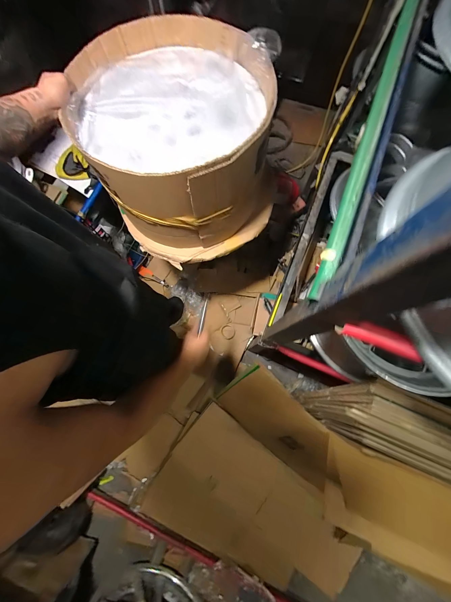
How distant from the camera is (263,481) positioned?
1.110 meters

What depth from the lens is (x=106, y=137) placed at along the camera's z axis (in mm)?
621

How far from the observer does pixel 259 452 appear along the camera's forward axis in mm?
1184

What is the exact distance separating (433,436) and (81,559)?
1615mm

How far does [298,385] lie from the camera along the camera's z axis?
1398mm

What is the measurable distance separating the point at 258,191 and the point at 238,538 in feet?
5.400

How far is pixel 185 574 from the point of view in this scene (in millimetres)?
1162

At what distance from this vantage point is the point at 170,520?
3.923ft

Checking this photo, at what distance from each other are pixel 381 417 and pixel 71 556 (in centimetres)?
156.1

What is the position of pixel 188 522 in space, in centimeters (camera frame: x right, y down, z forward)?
(-19.6, 117.3, 120.1)

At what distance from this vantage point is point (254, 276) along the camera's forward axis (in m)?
1.513

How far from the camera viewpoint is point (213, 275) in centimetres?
154.7

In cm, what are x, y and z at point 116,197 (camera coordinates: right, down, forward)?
(-28.3, -26.9, 59.1)

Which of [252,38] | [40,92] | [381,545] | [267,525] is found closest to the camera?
[40,92]

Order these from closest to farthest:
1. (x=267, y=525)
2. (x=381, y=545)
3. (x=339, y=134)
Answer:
(x=381, y=545) < (x=339, y=134) < (x=267, y=525)

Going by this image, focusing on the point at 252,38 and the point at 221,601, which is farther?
the point at 221,601

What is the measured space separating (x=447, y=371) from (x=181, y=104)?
31.36 inches

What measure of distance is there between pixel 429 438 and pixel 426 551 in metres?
0.430

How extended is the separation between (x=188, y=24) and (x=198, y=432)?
165.0cm

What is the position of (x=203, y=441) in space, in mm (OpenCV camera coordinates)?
(-126, 788, 1276)

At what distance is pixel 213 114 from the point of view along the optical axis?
2.003ft

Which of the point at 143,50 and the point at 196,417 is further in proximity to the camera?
the point at 196,417

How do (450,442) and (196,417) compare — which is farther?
(196,417)
